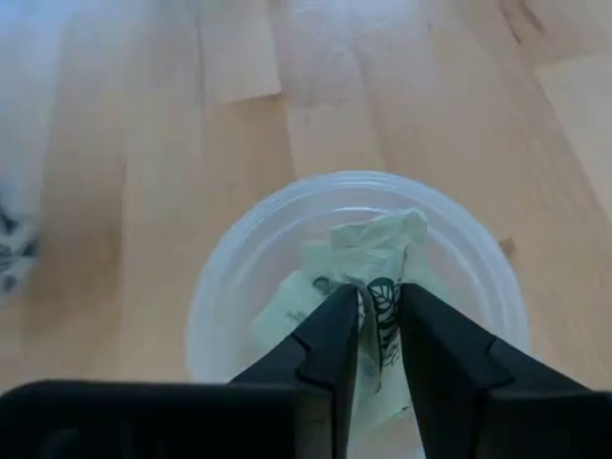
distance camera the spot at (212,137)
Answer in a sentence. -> In this image, the depth of the spot at (212,137) is roughly 24 centimetres.
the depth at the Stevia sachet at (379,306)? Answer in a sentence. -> The distance between the lens and the Stevia sachet at (379,306) is 10 centimetres.
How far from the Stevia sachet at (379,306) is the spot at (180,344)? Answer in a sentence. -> Measured in 3D, the distance from the spot at (180,344) to the Stevia sachet at (379,306) is 12 centimetres.
